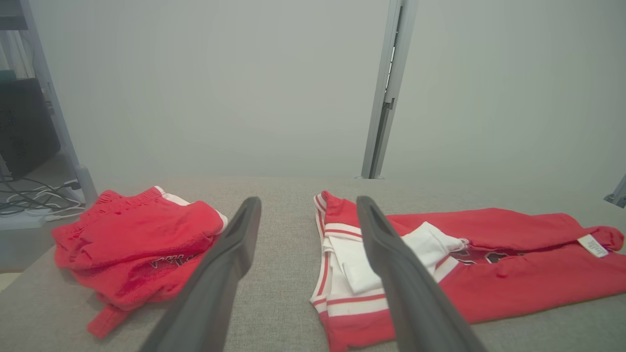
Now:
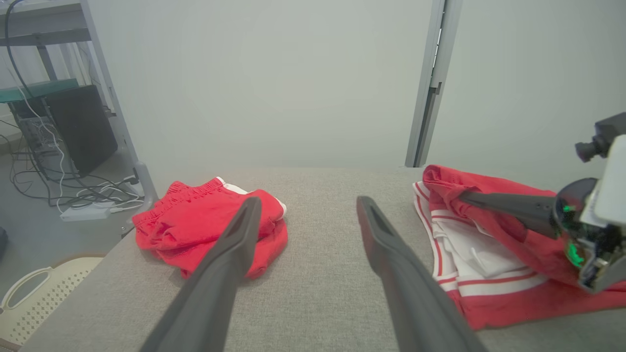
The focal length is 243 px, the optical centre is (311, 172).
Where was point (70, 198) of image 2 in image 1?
[0, 204]
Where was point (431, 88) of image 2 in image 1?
[385, 103]
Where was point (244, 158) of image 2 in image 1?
[198, 164]
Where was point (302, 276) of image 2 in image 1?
[236, 295]
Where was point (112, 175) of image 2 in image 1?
[51, 178]
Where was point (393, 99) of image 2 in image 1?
[350, 112]
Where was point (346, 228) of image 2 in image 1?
[290, 242]
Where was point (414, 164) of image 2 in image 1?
[370, 175]
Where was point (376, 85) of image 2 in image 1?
[334, 97]
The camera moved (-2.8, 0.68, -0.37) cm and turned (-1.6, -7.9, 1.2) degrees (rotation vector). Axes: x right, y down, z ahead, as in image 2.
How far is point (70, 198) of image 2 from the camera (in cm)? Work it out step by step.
In image 1: (0, 204)
Lens distortion: too large to triangulate
Estimated depth ≈ 115.1 cm
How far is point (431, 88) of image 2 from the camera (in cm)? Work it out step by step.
In image 1: (385, 103)
Lens distortion: small
Without the rotation = (385, 103) rotated by (1.6, 7.9, -1.2) degrees = (423, 90)
Disparity in x = 423 − 431 = -8 px, too small to triangulate
Estimated depth ≈ 71.9 cm
